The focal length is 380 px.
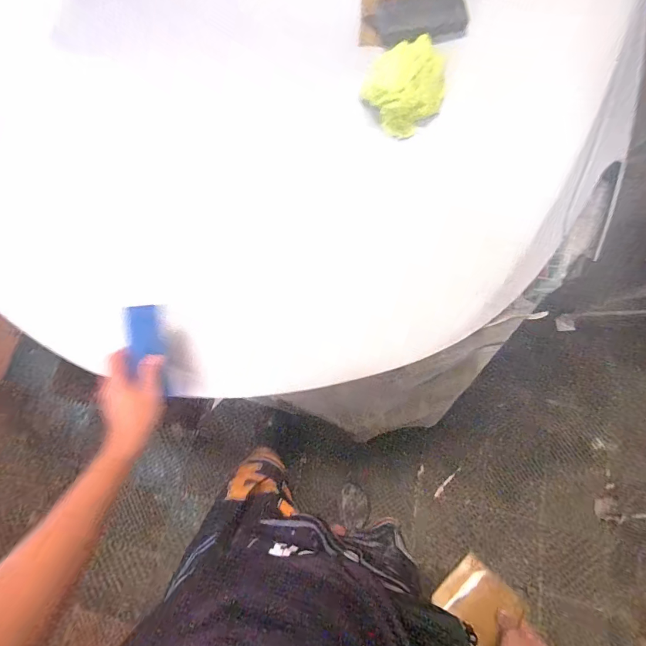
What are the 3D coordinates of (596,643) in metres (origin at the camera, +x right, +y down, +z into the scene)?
(0.808, 0.946, 1.108)

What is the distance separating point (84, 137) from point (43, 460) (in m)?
1.19

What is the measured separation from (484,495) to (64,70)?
1.55 meters

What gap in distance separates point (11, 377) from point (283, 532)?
55.20 inches

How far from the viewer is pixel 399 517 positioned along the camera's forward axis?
3.961 feet

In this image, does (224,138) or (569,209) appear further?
(224,138)

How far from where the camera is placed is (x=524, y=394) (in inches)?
53.85

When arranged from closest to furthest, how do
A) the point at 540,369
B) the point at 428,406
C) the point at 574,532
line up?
1. the point at 428,406
2. the point at 574,532
3. the point at 540,369

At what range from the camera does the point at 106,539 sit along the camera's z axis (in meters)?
1.12

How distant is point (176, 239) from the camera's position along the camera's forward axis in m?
1.03

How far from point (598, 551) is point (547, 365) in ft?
1.93

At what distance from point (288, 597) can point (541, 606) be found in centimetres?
111.3

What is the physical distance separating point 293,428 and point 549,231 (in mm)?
990

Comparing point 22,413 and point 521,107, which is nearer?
point 521,107

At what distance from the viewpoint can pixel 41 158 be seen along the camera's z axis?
2.740ft

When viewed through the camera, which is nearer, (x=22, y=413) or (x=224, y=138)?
(x=224, y=138)

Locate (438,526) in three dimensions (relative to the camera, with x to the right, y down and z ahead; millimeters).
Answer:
(371, 654, 1206)

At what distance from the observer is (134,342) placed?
1.726ft

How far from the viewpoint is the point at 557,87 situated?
610mm

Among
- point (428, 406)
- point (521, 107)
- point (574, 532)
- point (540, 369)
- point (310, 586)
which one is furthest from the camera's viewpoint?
point (540, 369)

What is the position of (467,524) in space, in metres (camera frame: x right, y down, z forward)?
(0.462, 0.644, 1.198)

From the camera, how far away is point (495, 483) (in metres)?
1.23

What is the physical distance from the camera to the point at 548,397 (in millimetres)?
1324
